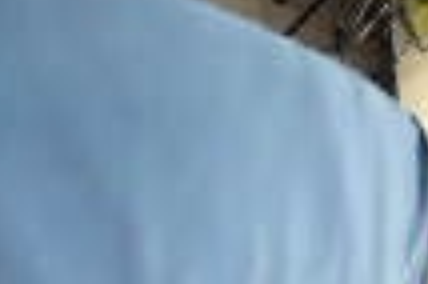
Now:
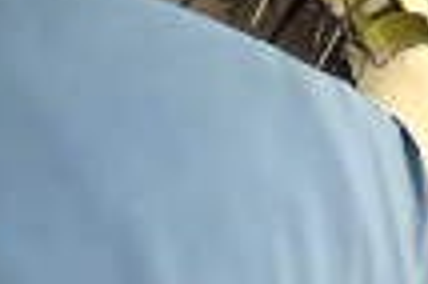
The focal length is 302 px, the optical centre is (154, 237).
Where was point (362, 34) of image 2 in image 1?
[409, 14]
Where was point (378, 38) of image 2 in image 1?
[425, 22]
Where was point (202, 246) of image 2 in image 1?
[186, 230]
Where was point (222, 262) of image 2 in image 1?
[202, 245]
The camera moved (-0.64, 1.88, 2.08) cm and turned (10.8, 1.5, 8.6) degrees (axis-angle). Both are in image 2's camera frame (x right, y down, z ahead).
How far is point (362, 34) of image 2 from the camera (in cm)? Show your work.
Same point in image 1: (409, 14)
Lens distortion: too large to triangulate
Depth ≈ 138.6 cm
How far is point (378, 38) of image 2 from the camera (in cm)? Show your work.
Same point in image 1: (425, 22)
Lens distortion: too large to triangulate
Depth ≈ 141.4 cm
